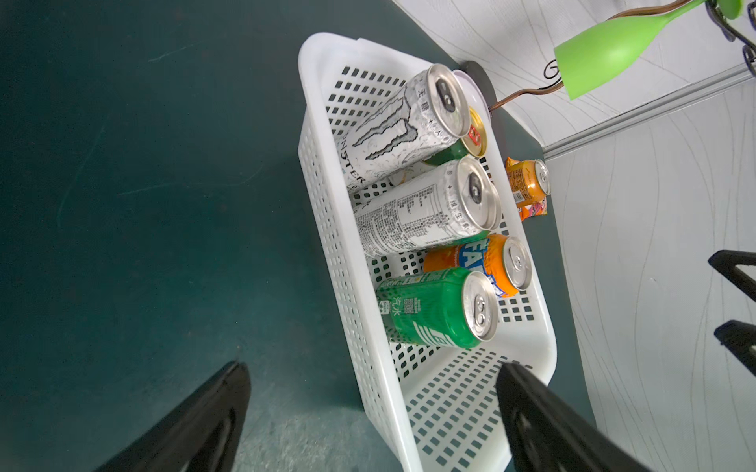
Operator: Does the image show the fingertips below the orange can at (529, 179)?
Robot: Yes.
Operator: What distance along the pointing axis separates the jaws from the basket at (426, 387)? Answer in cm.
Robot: 12.3 cm.
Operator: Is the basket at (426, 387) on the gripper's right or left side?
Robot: Right.
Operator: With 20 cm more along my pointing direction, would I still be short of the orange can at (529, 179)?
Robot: Yes.
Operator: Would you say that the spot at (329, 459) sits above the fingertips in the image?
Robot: No.
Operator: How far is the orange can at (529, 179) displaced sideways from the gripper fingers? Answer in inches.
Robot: 8.9 in to the right.
